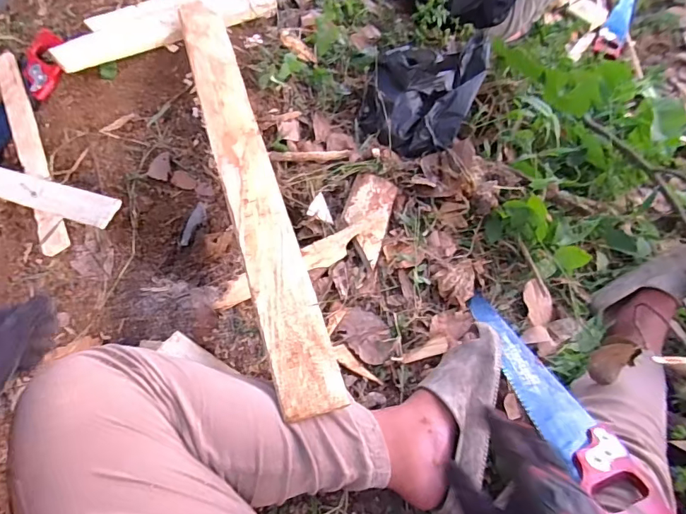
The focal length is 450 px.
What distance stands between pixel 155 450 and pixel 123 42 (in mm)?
816

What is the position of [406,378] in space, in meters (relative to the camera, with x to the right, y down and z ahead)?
(0.103, 0.199, 0.740)

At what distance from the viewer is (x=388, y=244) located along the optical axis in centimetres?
85.6

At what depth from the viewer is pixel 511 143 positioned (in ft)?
3.571

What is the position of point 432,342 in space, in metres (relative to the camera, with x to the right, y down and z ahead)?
(0.150, 0.145, 0.769)

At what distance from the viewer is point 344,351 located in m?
0.708

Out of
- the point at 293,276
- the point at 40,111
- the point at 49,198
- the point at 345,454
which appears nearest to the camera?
the point at 345,454

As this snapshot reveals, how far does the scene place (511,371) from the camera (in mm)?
708

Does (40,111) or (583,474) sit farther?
(40,111)

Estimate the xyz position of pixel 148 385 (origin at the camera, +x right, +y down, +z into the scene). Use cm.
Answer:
(-20.8, 13.8, 46.5)

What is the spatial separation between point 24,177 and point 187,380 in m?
0.510

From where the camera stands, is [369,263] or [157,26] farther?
[157,26]

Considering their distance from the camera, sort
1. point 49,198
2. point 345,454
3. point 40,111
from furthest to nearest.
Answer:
point 40,111, point 49,198, point 345,454

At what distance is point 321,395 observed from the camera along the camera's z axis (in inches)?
22.06

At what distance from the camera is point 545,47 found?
1626mm

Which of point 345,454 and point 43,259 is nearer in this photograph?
point 345,454

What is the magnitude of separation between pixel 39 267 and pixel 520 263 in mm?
868

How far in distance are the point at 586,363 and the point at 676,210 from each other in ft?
1.400

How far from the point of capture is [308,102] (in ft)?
3.202

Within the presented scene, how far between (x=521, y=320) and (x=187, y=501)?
2.177 feet

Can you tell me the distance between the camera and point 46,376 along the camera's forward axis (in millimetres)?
432

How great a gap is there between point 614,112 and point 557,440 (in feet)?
3.707

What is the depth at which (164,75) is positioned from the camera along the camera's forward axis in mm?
897
